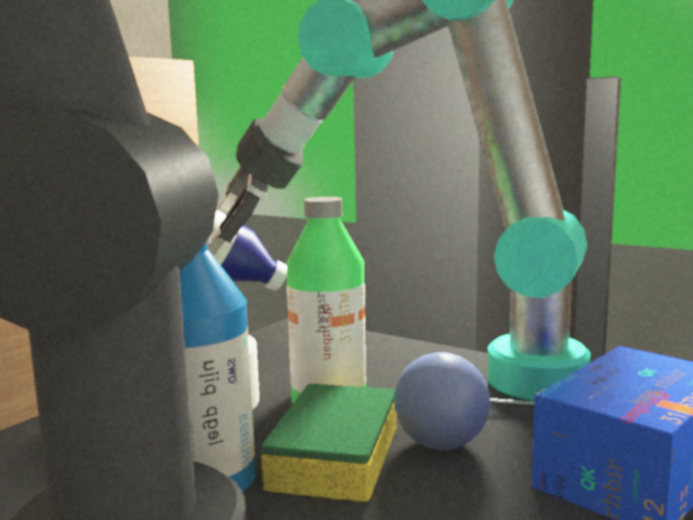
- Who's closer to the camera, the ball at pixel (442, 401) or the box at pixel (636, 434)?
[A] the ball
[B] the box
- B
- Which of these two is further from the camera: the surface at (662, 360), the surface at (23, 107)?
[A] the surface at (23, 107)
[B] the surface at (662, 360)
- B
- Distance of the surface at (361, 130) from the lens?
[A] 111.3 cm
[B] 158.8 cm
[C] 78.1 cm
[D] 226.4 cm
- B
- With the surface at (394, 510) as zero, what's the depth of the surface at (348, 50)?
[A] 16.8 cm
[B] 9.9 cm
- A
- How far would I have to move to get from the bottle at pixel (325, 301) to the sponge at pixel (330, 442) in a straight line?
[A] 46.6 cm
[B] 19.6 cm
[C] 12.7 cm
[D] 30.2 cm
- C
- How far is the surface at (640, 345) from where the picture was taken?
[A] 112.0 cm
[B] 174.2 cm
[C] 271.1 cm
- C
